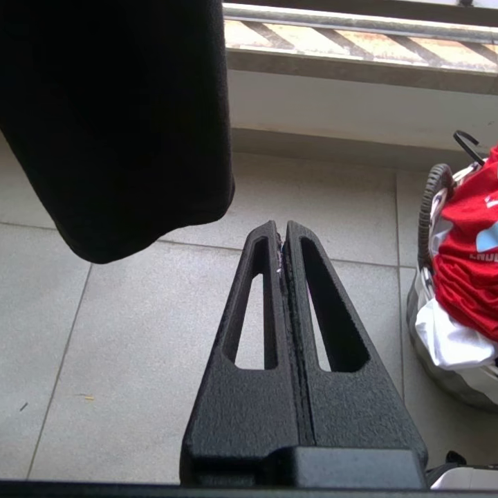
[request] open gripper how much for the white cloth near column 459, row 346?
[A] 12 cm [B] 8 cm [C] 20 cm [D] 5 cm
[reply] D
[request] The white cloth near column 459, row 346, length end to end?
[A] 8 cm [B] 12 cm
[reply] A
